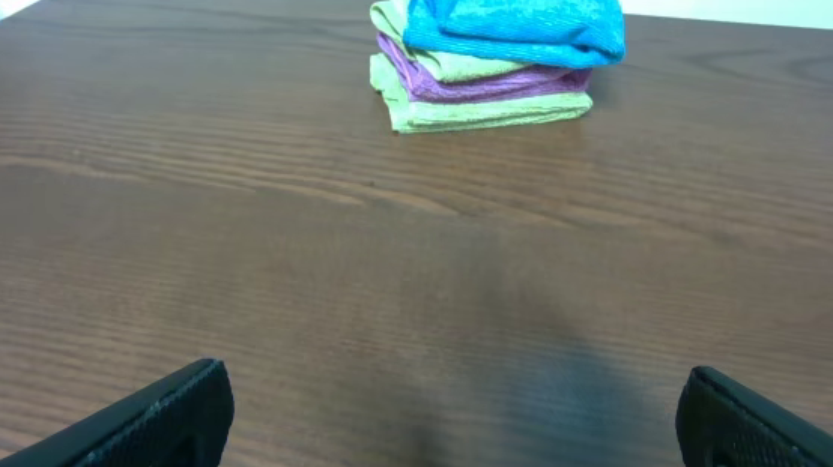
Will a move to the left bring the gripper farther from the bright blue cloth seen at (510, 3)? (yes/no)
Yes.
Relative to the purple cloth seen at (536, 80), is the gripper positioned on the left or the right in this image?
Left.
is the bright blue cloth seen at (510, 3) down or up from the purple cloth seen at (536, 80) in the photo? one word answer
Up.
